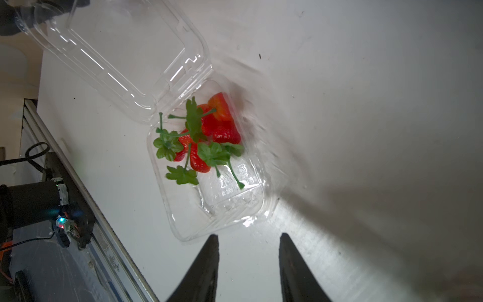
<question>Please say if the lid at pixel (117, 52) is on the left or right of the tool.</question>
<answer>Left.</answer>
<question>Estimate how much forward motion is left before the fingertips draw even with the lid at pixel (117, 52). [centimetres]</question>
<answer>18.6 centimetres.</answer>
